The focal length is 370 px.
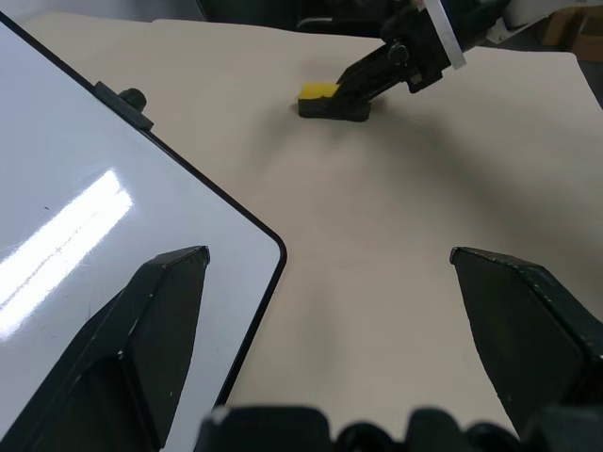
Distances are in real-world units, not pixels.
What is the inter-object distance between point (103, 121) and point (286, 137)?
0.671 feet

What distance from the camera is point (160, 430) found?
0.07 meters

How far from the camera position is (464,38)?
285 mm

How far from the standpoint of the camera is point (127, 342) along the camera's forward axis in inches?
2.35

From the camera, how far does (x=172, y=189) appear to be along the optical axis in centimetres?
20.8

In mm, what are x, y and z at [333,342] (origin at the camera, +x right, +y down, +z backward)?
(18, 68, -219)

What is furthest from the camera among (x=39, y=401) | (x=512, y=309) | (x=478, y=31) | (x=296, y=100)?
(x=296, y=100)

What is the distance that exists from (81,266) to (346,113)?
28.3 cm

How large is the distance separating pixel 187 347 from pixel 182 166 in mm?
152

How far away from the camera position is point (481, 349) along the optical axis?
8.7 cm

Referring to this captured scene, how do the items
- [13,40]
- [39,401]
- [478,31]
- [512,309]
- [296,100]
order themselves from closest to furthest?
1. [39,401]
2. [512,309]
3. [13,40]
4. [478,31]
5. [296,100]

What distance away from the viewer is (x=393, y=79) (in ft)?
1.08

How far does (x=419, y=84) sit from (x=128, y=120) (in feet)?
0.79

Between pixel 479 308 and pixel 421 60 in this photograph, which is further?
pixel 421 60

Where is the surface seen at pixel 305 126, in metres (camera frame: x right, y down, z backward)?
(0.004, -0.103, -0.381)

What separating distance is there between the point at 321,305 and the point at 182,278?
16.6cm

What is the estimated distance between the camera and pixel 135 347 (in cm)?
6.1

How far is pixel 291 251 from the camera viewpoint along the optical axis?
271mm

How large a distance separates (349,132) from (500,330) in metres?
0.32

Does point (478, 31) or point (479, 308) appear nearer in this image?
point (479, 308)

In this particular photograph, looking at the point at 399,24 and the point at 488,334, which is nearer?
the point at 488,334

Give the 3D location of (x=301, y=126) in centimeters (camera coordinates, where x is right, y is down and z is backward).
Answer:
(0.0, -10.3, -38.1)

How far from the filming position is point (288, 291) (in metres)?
0.25
